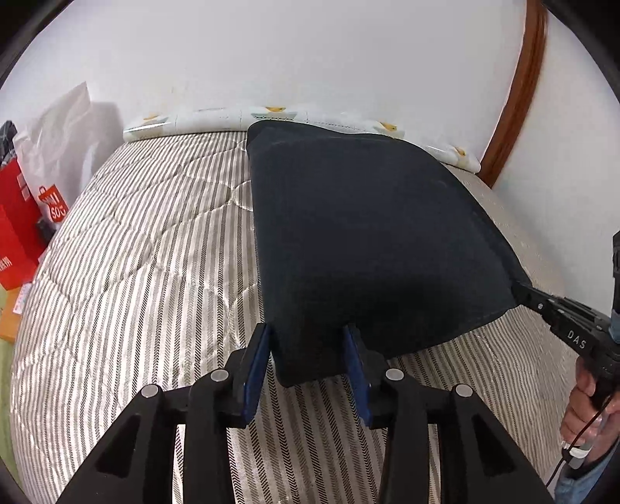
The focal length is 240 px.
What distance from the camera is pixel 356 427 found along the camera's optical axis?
12.1cm

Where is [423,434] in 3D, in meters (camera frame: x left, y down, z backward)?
(-0.032, 0.045, -0.046)

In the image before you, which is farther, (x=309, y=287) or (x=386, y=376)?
(x=309, y=287)

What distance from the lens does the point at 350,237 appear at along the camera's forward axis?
0.482ft

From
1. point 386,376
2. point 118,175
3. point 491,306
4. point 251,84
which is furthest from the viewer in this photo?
point 251,84

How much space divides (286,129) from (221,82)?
0.708ft

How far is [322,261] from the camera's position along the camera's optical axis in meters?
0.13

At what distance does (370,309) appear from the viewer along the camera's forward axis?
0.12m

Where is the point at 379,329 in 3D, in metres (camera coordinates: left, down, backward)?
(-0.040, 0.034, -0.122)

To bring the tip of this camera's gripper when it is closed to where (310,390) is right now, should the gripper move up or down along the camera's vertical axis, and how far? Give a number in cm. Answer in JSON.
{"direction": "down", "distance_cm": 4.2}

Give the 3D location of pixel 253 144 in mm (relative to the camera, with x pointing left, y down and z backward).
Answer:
(61, -145, -252)

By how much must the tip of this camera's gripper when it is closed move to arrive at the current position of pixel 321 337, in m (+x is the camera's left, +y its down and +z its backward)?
(-0.008, 0.000, 0.016)

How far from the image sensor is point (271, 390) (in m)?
0.13

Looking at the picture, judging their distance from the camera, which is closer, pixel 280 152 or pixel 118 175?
pixel 280 152

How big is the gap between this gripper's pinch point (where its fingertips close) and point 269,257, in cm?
4.7

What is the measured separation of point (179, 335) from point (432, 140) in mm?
634

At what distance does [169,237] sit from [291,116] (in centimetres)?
32.2

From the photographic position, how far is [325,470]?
100 mm

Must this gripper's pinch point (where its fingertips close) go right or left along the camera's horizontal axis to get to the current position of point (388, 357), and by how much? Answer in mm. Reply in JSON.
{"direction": "right", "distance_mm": 49}

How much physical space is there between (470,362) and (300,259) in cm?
17.2

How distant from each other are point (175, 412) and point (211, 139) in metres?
0.41

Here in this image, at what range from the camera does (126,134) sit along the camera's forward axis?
0.986 ft

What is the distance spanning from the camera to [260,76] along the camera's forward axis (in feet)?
1.09

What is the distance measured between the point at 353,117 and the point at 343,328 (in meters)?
0.46

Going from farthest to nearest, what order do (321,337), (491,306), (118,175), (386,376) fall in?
(118,175), (491,306), (321,337), (386,376)

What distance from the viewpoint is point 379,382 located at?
7.2 cm

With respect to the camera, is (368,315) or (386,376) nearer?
(386,376)
